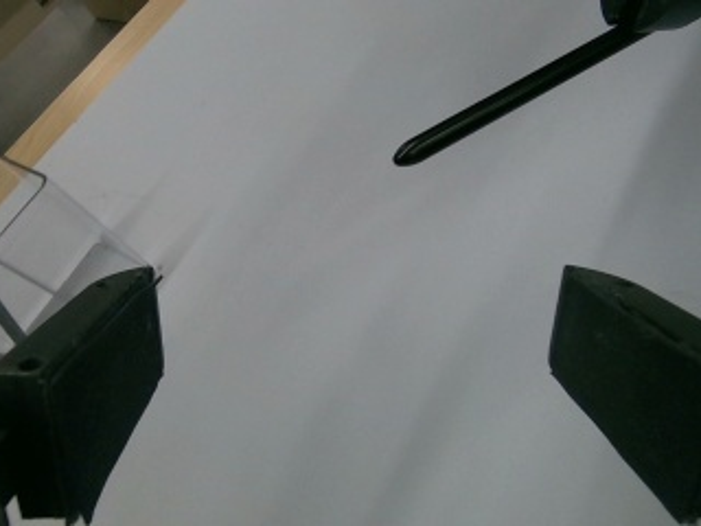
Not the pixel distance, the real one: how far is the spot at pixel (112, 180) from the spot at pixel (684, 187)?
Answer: 33.8 cm
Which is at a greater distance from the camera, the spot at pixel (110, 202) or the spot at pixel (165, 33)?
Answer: The spot at pixel (165, 33)
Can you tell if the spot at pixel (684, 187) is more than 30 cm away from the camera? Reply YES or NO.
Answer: NO
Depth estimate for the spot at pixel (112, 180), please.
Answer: 33.0 cm
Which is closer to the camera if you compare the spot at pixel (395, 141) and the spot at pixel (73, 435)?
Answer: The spot at pixel (73, 435)
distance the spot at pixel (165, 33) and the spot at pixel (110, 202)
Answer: 18.8 cm
